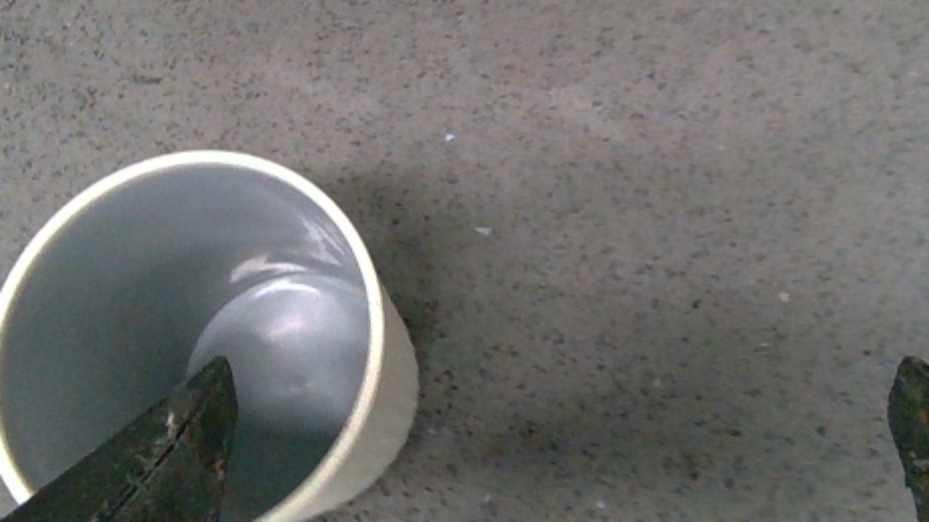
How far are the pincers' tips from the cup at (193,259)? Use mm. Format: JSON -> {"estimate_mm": 144}
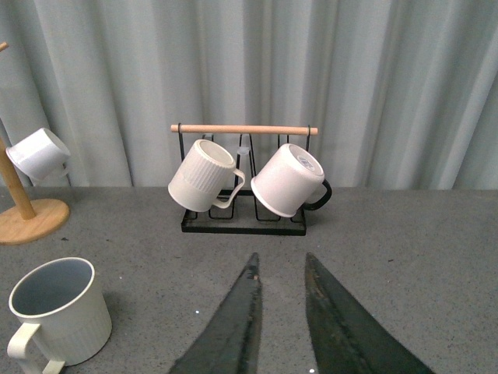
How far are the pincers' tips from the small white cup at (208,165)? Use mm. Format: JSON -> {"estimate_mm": 385}
